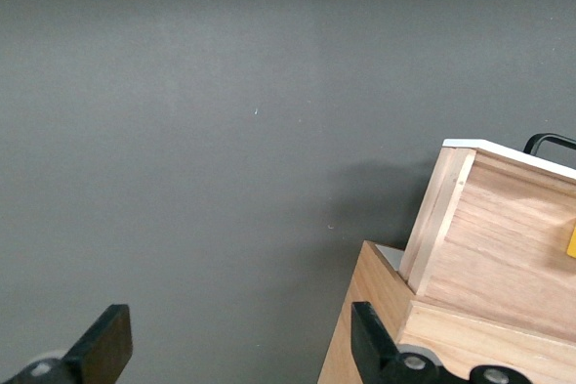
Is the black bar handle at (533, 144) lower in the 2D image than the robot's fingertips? No.
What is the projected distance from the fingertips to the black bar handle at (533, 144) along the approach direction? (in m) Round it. The fingertips would draw level with the black bar handle at (533, 144) after a forward move of 0.25 m.
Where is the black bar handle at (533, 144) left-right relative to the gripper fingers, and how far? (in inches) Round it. Lining my fingers up with the black bar handle at (533, 144) takes a sideways move of 12 in right.
